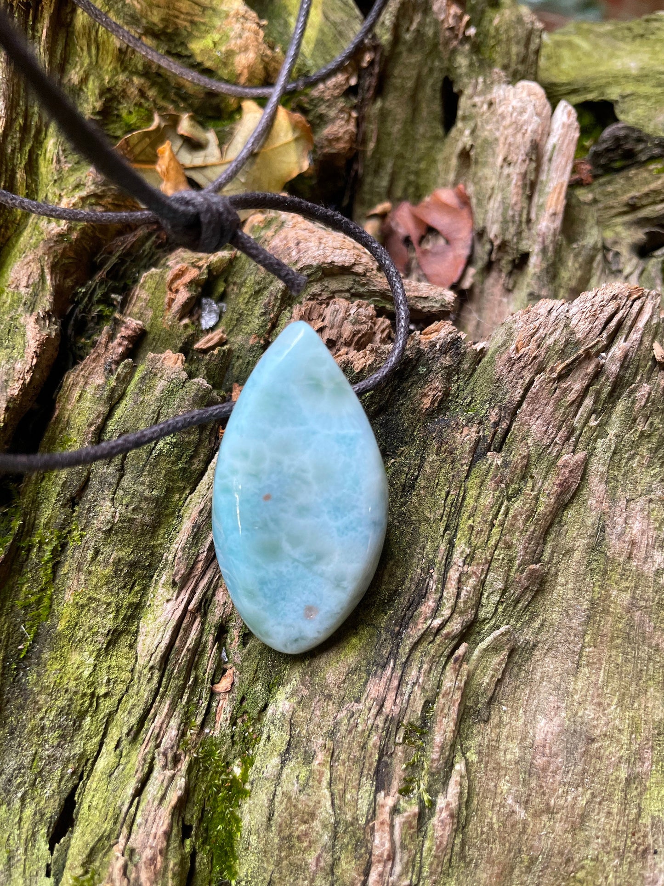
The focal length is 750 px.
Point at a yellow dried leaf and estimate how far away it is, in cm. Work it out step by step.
Pixel: (211, 156)
Edges: (120, 152), (312, 147)
Size in the image = √((312 - 120)² + (152 - 147)²) = 192 px
Real size ≈ 2.7 cm
Distance from the camera = focal length · real size / size in the image = 750 · 2.7 / 192 = 10.5 cm
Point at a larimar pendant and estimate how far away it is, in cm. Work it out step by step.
Pixel: (297, 497)
Edges: (295, 651), (300, 322)
Size in the image = √((300 - 295)² + (651 - 322)²) = 329 px
Real size ≈ 3.6 cm
Distance from the camera = focal length · real size / size in the image = 750 · 3.6 / 329 = 8.2 cm
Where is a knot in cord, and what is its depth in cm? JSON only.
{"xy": [203, 220], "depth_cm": 7.7}
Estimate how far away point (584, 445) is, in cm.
8.8
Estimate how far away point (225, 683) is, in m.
0.08
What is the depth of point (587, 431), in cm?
8.8
